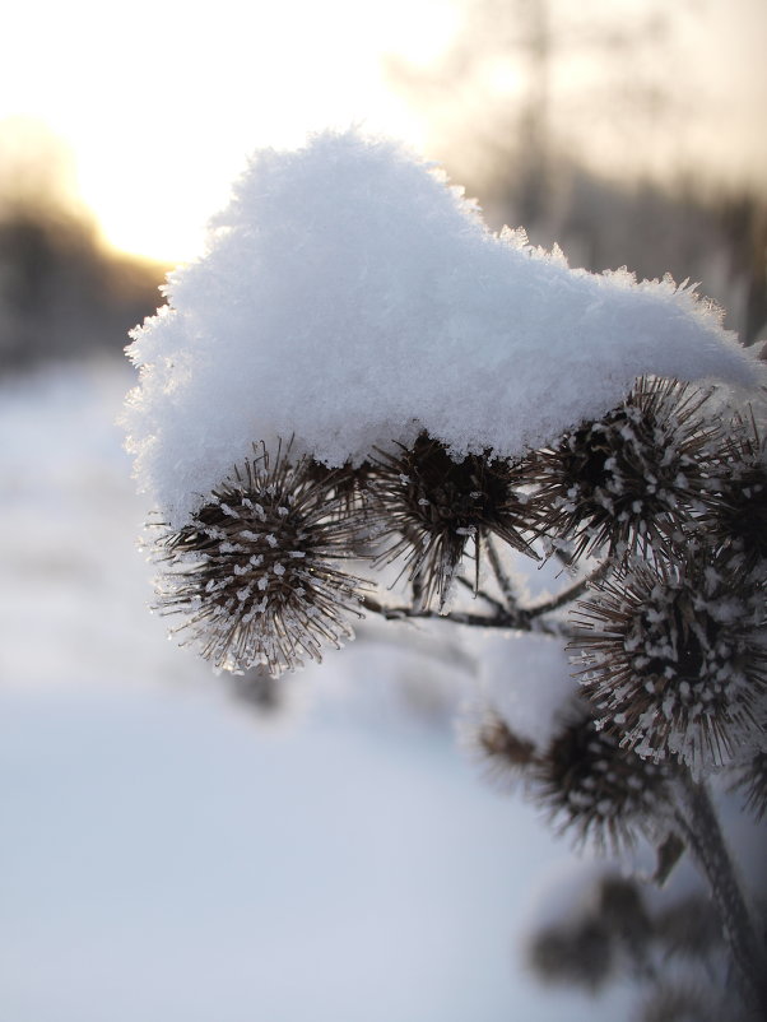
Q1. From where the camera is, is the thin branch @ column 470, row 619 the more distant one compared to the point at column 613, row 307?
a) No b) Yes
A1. b

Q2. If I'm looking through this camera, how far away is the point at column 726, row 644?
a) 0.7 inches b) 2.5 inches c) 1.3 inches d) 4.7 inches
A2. d

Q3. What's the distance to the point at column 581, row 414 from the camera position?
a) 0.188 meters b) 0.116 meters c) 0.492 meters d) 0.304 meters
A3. b

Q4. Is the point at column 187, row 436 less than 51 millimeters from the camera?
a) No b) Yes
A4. a

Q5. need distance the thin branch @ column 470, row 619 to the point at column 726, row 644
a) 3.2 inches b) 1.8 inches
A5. b

